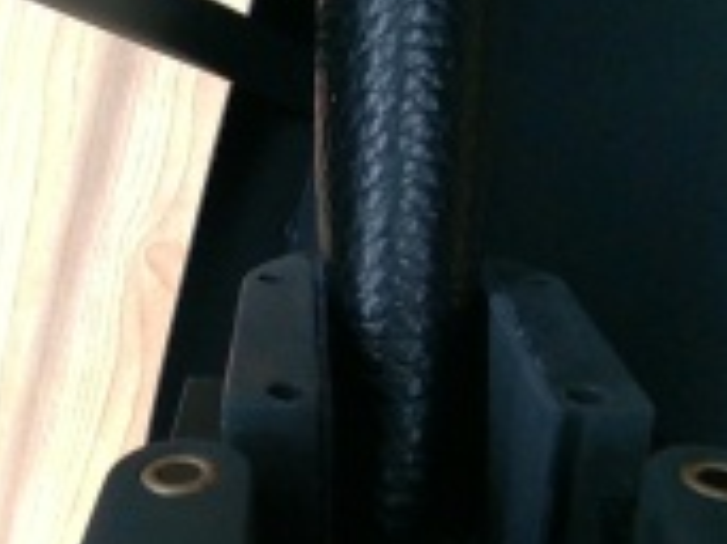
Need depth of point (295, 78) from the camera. 17.6cm
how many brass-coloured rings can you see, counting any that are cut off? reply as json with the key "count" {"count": 2}
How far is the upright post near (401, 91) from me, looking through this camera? 10.3cm
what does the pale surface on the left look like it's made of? wood, or something with a wood-grain finish
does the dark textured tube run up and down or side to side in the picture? it runs up and down through the middle of the picture.
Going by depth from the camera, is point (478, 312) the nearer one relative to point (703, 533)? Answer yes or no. no
